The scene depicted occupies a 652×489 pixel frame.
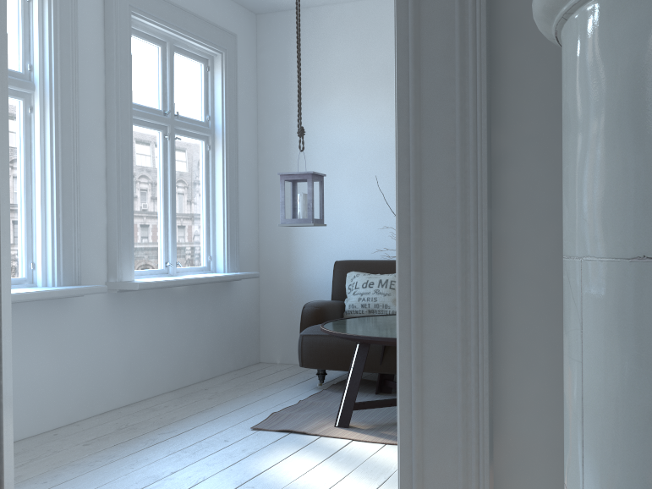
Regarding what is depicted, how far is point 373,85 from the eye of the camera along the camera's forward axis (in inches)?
224

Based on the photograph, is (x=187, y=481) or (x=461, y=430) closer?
(x=461, y=430)

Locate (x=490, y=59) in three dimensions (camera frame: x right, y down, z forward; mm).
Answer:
(302, -340, 1379)

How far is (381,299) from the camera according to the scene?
5148 mm

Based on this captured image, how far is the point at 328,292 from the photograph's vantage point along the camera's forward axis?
230 inches

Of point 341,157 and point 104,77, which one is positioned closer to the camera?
point 104,77

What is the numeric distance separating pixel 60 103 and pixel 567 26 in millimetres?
3448

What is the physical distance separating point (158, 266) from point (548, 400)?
391 centimetres

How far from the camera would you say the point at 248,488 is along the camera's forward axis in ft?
9.70

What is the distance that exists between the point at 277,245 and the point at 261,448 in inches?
105

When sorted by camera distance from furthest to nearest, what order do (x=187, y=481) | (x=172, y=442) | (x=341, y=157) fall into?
(x=341, y=157)
(x=172, y=442)
(x=187, y=481)

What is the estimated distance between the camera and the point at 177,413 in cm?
429

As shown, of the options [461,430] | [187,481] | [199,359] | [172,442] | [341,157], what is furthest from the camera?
[341,157]

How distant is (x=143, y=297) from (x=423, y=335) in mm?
3541

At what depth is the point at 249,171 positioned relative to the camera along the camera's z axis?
5962 millimetres

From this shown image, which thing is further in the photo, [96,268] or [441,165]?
[96,268]

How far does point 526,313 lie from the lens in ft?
4.53

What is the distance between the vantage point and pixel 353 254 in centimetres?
577

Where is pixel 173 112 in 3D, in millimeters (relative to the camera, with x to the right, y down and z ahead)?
(-1019, -881, 5058)

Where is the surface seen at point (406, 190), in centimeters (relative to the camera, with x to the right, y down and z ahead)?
(15, -10, 142)

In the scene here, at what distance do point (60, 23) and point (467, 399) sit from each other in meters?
3.39

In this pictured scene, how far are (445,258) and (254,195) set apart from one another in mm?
4735

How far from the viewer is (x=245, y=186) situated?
19.4 feet
